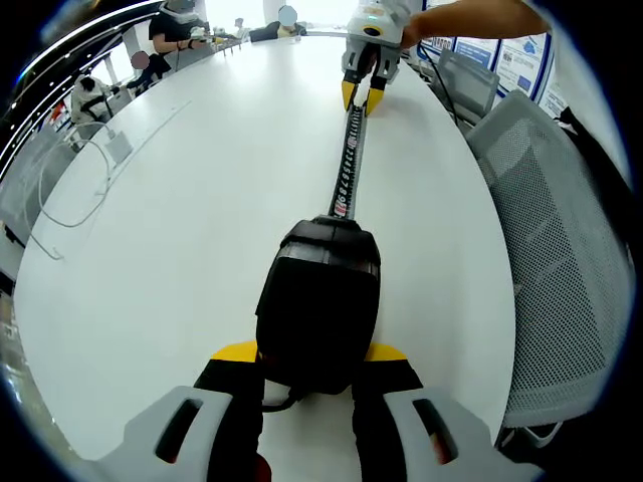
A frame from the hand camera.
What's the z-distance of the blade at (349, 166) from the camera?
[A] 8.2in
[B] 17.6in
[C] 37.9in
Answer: [A]
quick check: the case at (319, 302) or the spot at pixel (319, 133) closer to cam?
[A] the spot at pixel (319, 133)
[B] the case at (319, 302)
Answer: [B]
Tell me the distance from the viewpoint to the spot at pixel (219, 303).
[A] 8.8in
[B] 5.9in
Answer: [B]
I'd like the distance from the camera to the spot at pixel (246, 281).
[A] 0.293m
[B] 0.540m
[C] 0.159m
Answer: [C]
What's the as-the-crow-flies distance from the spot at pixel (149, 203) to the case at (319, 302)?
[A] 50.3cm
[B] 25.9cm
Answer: [B]
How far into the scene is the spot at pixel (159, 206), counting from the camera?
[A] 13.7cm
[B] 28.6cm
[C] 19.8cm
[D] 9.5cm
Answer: [C]
